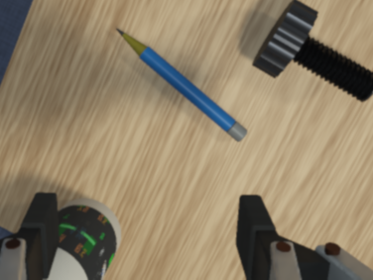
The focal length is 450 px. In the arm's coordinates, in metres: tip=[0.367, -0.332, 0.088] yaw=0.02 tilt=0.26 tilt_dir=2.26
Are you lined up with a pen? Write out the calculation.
Pen: pixel (186, 89)
Spot straight below the gripper: (181, 140)
Gap right in the picture ≈ 0.004 m
Gap up in the picture ≈ 0.039 m
Picture right, in the arm's axes = (cos(yaw), sin(yaw)) = (cos(0.02), sin(0.02)) = (1.000, 0.020)
Picture up, in the arm's axes = (-sin(yaw), cos(yaw)) = (-0.020, 1.000)
Move = gap right × picture right + gap up × picture up = 0.004 × (1.000, 0.020) + 0.039 × (-0.020, 1.000) = (0.003, 0.039) m
Goal = tip + move = (0.367, -0.332) + (0.003, 0.039) = (0.370, -0.293) m
Length of the move = √(0.003² + 0.039²) = 0.039 m
Lined up (within 0.02 m)? 0.039 ≥ 0.02, so no
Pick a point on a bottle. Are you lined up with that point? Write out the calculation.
Bottle: pixel (85, 240)
Spot straight below the gripper: (181, 140)
Gap right in the picture ≈ -0.053 m
Gap up in the picture ≈ -0.053 m
Picture right, in the arm's axes = (cos(yaw), sin(yaw)) = (cos(0.02), sin(0.02)) = (1.000, 0.020)
Picture up, in the arm's axes = (-sin(yaw), cos(yaw)) = (-0.020, 1.000)
Move = gap right × picture right + gap up × picture up = -0.053 × (1.000, 0.020) + (-0.053) × (-0.020, 1.000) = (-0.052, -0.054) m
Goal = tip + move = (0.367, -0.332) + (-0.052, -0.054) = (0.315, -0.386) m
Length of the move = √((-0.052)² + (-0.054)²) = 0.075 m
Lined up (within 0.02 m)? 0.075 ≥ 0.02, so no
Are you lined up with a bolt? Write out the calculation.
Bolt: pixel (311, 53)
Spot straight below the gripper: (181, 140)
Gap right in the picture ≈ 0.080 m
Gap up in the picture ≈ 0.063 m
Picture right, in the arm's axes = (cos(yaw), sin(yaw)) = (cos(0.02), sin(0.02)) = (1.000, 0.020)
Picture up, in the arm's axes = (-sin(yaw), cos(yaw)) = (-0.020, 1.000)
Move = gap right × picture right + gap up × picture up = 0.080 × (1.000, 0.020) + 0.063 × (-0.020, 1.000) = (0.079, 0.065) m
Goal = tip + move = (0.367, -0.332) + (0.079, 0.065) = (0.446, -0.267) m
Length of the move = √(0.079² + 0.065²) = 0.102 m
Lined up (within 0.02 m)? 0.102 ≥ 0.02, so no
